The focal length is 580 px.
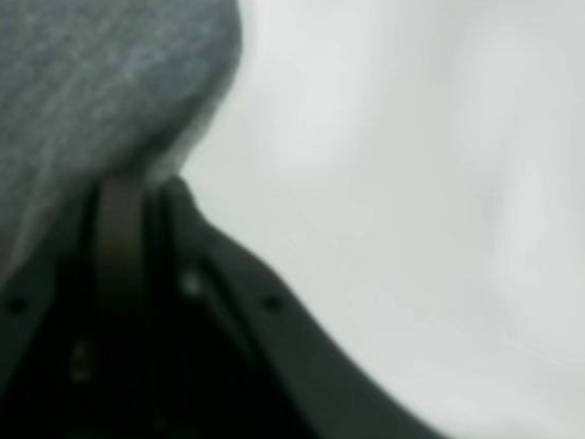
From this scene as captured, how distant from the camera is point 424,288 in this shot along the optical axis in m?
0.148

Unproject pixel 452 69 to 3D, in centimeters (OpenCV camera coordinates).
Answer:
(3.6, -3.5, 15.2)

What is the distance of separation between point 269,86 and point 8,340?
98 millimetres

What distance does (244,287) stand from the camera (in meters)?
0.088

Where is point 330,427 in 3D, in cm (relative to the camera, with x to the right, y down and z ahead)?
(0.4, 2.3, 6.4)

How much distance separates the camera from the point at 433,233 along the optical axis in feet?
0.488

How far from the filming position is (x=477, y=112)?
152mm

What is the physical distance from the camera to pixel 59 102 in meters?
0.123

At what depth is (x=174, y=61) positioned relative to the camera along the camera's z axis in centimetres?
12.5

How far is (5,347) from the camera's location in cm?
6.8

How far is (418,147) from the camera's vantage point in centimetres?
15.0

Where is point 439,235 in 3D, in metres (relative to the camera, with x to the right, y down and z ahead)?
(0.033, 0.004, 0.149)

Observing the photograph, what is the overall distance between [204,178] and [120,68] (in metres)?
0.035

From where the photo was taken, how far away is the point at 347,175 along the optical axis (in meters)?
0.148
